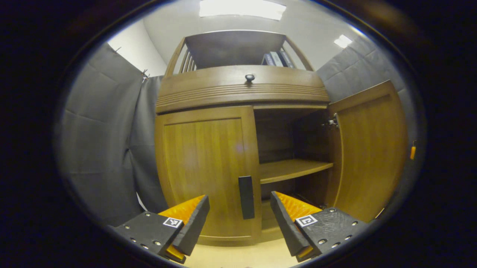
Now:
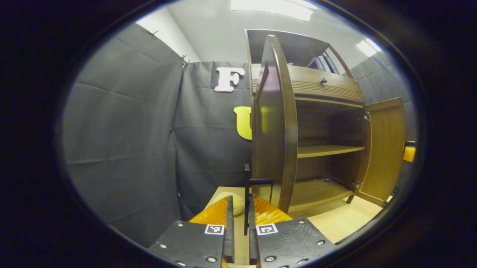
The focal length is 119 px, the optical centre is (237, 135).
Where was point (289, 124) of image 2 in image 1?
moved
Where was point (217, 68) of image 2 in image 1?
hidden
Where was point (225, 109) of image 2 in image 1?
hidden
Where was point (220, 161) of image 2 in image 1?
hidden
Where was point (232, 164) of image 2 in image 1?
hidden
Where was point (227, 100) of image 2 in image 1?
hidden
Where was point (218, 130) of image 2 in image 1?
hidden
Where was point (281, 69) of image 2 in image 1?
moved
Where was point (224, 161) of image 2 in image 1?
hidden
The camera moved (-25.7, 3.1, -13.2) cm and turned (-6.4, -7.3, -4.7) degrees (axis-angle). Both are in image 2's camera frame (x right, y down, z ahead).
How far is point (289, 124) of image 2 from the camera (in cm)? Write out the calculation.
In image 1: it moved, so can't triangulate
Depth ≈ 11.6 cm
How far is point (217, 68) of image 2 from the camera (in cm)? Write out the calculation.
In image 1: hidden, so can't triangulate
Depth ≈ 103.5 cm
